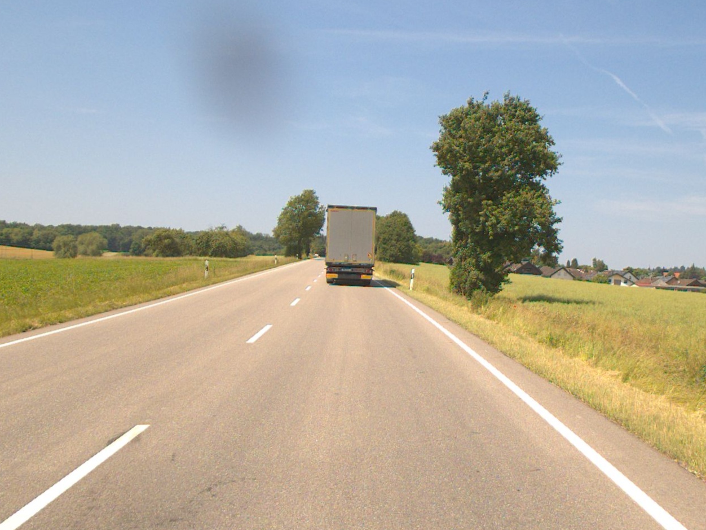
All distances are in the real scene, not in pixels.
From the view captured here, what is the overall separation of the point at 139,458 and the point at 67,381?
4.49m

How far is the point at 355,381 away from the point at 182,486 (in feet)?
17.8

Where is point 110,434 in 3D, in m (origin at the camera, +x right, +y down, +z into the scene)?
(-2.10, 1.40, 8.08)

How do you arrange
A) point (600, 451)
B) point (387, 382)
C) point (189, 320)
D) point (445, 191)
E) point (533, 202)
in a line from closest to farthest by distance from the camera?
point (600, 451)
point (387, 382)
point (189, 320)
point (533, 202)
point (445, 191)

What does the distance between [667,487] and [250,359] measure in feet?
27.9

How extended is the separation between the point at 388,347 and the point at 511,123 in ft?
92.6

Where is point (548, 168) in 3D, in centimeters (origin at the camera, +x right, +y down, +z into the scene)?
(933, -436, 4282)

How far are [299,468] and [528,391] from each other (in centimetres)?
456

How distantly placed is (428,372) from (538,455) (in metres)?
5.31

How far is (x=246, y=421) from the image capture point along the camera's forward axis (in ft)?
28.2

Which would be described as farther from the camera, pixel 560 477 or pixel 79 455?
pixel 79 455

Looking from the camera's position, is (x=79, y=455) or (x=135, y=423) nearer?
(x=79, y=455)

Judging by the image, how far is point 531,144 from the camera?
41.9m

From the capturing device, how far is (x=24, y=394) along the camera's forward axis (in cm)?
1032

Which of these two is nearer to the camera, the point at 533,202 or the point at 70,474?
the point at 70,474

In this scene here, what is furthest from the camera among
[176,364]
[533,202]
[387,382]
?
[533,202]

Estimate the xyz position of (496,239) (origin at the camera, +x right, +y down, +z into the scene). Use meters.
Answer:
(6.75, -1.14, 42.51)

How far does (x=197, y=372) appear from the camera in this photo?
12.2m

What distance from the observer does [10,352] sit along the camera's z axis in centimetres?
1433

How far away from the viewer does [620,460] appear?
6942mm

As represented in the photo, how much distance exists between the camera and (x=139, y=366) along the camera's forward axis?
42.0ft

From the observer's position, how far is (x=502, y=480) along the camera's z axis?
6404mm

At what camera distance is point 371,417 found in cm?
886
